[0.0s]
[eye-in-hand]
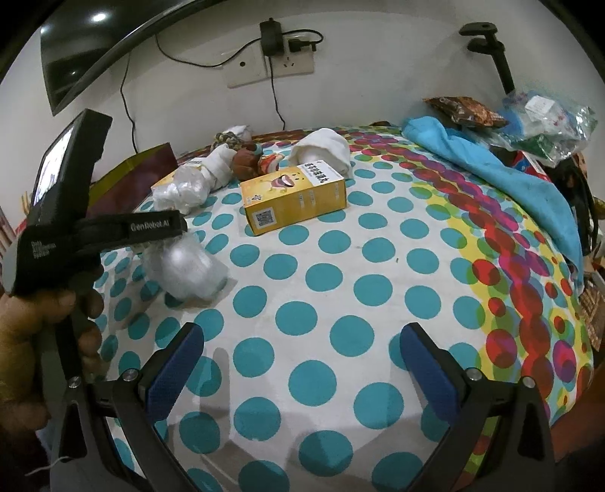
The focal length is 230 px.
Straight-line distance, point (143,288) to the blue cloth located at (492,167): 39.1 centimeters.
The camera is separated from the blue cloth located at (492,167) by 19.1 centimeters.
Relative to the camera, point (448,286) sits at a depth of 13.2 centimeters.
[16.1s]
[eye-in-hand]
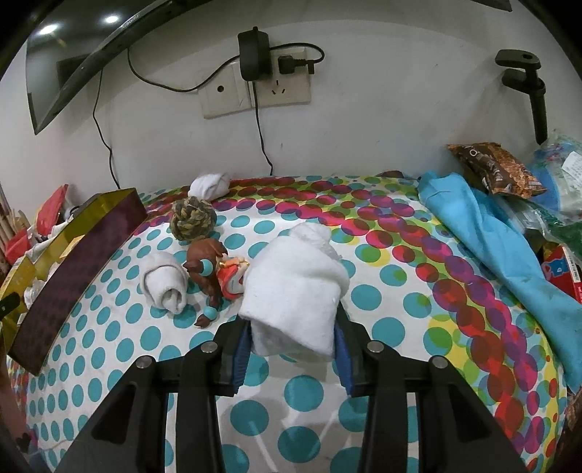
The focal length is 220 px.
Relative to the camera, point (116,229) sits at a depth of 26.1 centimeters.
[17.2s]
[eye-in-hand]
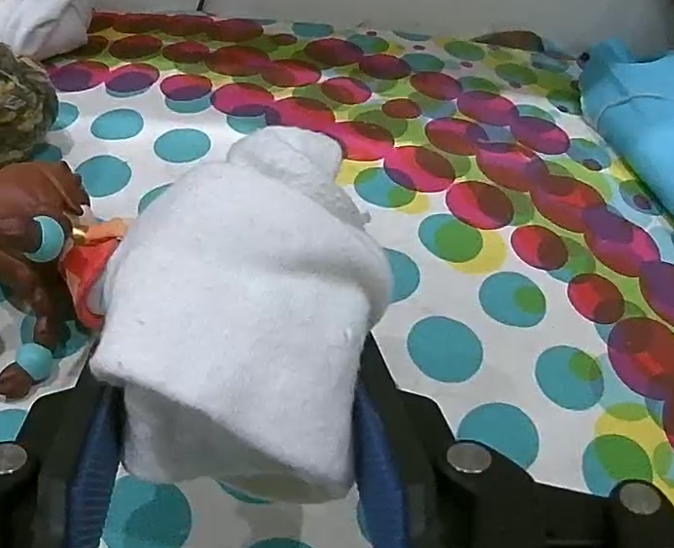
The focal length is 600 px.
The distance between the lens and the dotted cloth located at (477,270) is 21.0 centimeters.
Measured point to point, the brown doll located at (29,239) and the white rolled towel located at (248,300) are 6.5 centimeters apart.
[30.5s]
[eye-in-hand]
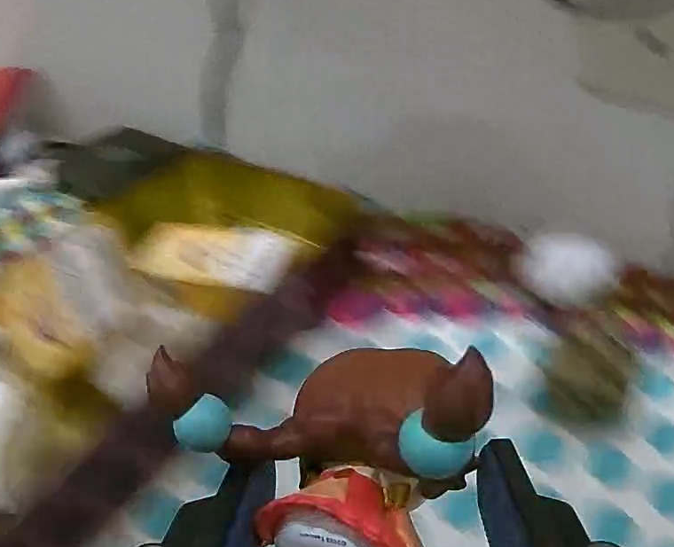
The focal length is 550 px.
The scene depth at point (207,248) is 32.1 centimeters.
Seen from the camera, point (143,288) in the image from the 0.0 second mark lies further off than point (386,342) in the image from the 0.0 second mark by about 5.6 centimeters.
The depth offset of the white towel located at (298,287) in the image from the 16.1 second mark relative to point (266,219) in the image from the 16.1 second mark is -15.8 centimeters.
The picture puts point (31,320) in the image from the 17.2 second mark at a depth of 17.6 centimeters.
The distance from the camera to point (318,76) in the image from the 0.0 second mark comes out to 33.6 centimeters.
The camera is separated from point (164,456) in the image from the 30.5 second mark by 22.7 centimeters.
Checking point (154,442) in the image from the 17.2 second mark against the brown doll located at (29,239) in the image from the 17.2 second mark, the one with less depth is point (154,442) in the image from the 17.2 second mark.
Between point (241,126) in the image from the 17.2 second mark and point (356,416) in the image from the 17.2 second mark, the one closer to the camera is point (356,416) in the image from the 17.2 second mark.
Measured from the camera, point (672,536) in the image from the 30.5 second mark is 18.8 centimeters away.
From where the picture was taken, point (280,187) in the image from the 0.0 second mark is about 18.9 centimeters away.
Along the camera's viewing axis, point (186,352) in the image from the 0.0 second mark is 8.9 centimeters out.
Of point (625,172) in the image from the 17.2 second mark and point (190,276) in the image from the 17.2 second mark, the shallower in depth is point (190,276) in the image from the 17.2 second mark.
